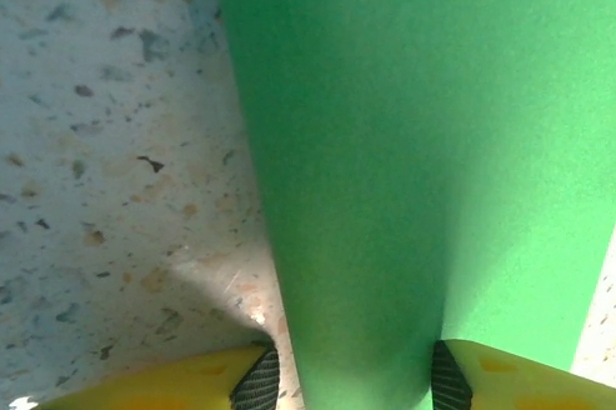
Q: how far are the fingertips from the paper at (x=444, y=109)?
Approx. 5.1 cm
